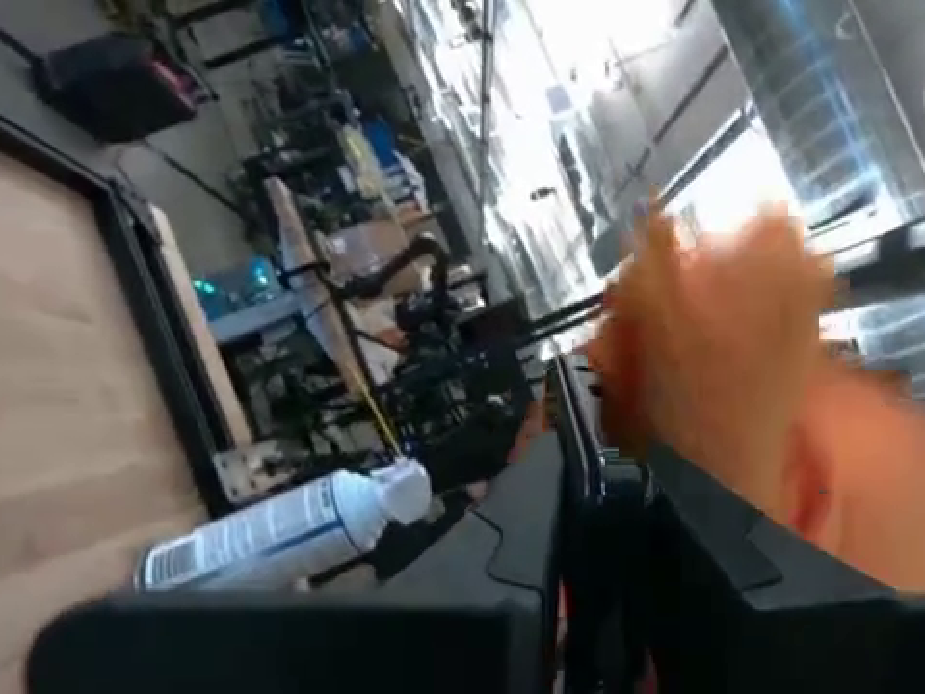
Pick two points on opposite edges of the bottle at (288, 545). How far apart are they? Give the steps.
Real span ≈ 6.2 cm
Endpoints: (269, 500), (301, 577)
Apparent span = √((301 − 269)² + (577 − 500)²) = 83 px
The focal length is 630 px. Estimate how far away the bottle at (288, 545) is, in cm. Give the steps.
Distance = focal length × real span / apparent span = 630 × 6.2 / 83 = 47.1 cm
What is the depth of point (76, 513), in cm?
41.7
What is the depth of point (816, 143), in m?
2.616
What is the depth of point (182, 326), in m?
0.656
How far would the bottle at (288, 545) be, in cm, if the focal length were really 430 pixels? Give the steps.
Distance = focal length × real span / apparent span = 430 × 6.2 / 83 = 32.1 cm
